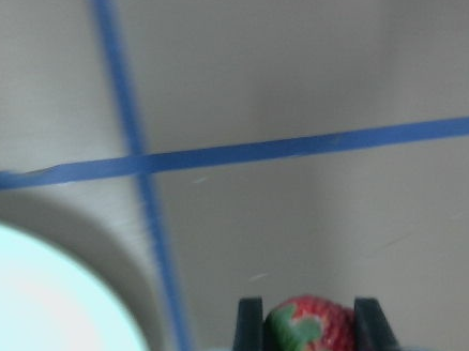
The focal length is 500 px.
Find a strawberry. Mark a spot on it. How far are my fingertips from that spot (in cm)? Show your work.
Where the fingertips would meet: at (310, 328), depth ~ 15.9 cm
Strawberry: at (309, 329), depth ~ 14.2 cm
Ahead = object depth - fingertip depth = 14.2 - 15.9 = -1.7 cm
Right of the fingertips ~ -0.1 cm
Down from the fingertips ~ -0.4 cm
Distance = sqrt(ahead**2 + right**2 + down**2) = sqrt((-1.7)**2 + (-0.1)**2 + (-0.4)**2) = 1.7 cm
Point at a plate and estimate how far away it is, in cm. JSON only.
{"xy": [26, 331], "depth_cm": 27.1}
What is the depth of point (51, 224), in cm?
25.7
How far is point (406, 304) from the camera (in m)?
0.29
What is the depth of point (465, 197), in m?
0.27
